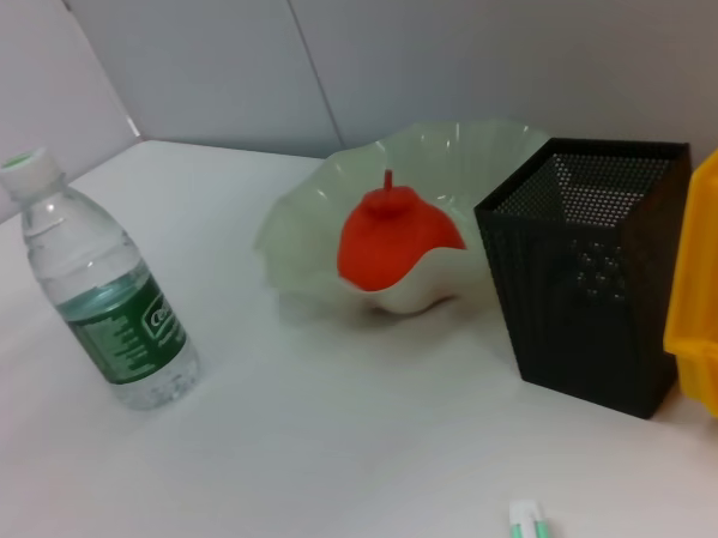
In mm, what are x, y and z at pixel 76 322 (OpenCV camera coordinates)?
(-170, 32, 441)

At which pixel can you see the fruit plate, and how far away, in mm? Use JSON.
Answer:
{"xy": [297, 221], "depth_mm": 544}

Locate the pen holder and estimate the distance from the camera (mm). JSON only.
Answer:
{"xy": [596, 270], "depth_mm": 311}

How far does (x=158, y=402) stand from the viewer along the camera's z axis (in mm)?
477

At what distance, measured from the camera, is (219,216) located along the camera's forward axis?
0.710 metres

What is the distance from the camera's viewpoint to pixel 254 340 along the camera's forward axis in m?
0.509

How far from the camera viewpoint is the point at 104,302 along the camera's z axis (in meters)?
0.435

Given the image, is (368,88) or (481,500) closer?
(481,500)

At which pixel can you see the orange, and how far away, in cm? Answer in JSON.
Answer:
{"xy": [392, 237], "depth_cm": 45.6}

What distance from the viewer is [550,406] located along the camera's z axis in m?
0.370

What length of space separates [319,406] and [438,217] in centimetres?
14.1

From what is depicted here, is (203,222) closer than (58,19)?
Yes

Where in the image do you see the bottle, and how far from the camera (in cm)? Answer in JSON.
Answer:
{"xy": [110, 297], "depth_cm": 43.5}

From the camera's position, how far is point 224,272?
0.610 m

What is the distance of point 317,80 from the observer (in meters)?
0.710

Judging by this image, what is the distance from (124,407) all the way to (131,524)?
11.0cm

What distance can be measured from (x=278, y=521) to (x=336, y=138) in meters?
0.460

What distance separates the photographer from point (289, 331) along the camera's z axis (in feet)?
1.657

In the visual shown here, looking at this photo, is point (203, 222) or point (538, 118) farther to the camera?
point (203, 222)

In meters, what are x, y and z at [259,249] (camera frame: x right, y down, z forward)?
(-0.070, -0.013, 0.507)

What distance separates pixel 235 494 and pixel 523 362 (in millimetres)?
169
